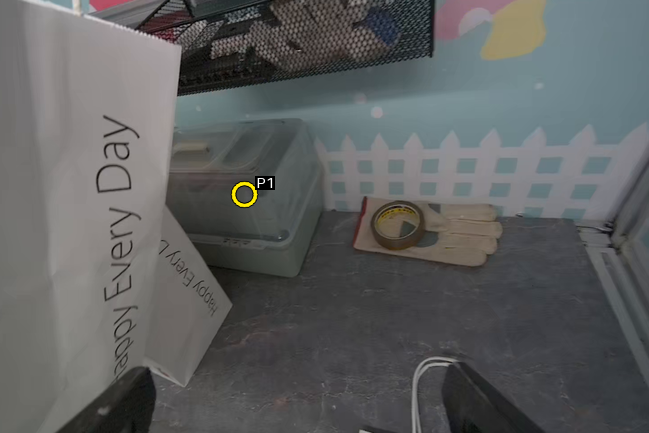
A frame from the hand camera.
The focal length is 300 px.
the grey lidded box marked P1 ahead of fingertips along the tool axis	15 in.
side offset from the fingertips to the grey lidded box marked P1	Left: 3 in.
